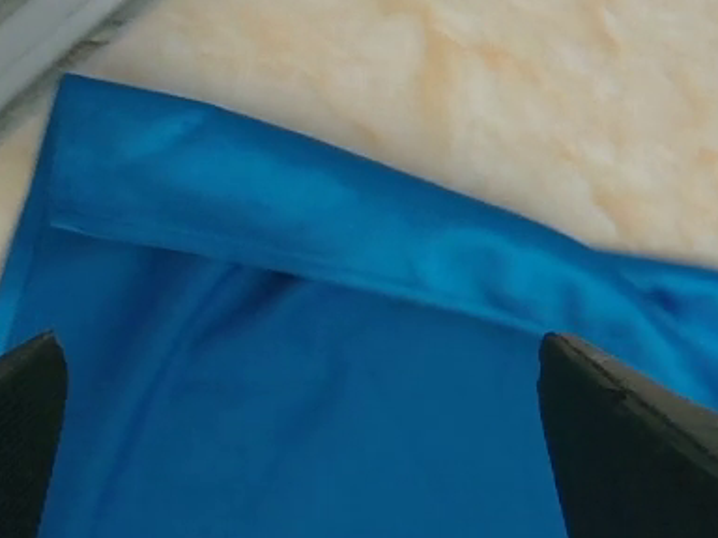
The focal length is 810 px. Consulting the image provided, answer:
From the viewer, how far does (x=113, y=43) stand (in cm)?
30.3

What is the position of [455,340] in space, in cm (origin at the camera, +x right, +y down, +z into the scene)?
(4.0, 3.1, 35.1)

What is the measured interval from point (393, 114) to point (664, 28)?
6.04 inches

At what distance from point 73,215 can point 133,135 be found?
3.6cm

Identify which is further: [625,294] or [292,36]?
[625,294]

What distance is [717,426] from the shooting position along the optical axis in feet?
0.337

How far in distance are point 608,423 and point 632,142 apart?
30.0cm

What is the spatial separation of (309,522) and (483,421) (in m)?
0.087

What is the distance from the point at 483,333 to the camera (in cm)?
35.6

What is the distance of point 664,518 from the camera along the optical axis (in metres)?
0.100

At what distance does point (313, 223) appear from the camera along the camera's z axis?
0.310 meters

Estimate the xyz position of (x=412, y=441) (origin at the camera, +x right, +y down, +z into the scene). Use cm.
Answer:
(2.1, 7.2, 34.3)

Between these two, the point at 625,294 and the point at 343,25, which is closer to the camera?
the point at 343,25

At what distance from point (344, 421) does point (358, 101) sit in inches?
5.23

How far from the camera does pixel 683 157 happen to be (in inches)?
15.79

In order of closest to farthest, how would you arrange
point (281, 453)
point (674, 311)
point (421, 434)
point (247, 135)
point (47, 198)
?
point (47, 198)
point (247, 135)
point (281, 453)
point (421, 434)
point (674, 311)

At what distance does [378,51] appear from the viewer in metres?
0.344

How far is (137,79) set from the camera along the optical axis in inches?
12.03

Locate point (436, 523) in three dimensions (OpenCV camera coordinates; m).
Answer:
(0.032, 0.107, 0.346)

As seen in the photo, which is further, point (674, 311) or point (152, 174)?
point (674, 311)

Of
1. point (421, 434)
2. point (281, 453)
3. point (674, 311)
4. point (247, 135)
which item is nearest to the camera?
point (247, 135)

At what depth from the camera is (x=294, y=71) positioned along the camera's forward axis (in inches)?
12.97

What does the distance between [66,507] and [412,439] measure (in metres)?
0.140
